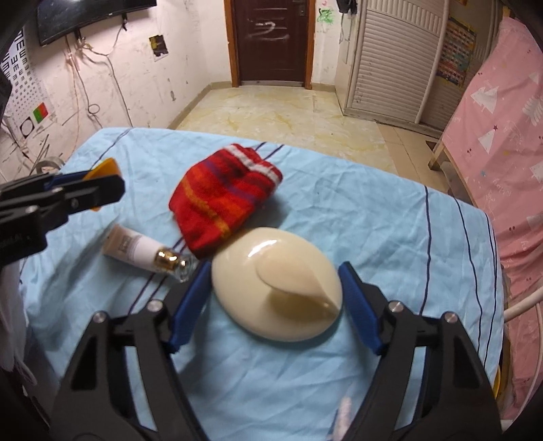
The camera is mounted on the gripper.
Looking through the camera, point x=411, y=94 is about 131.7 cm away.
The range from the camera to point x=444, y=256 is 11.9 cm.
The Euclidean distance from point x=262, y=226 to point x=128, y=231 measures 10.2 cm.
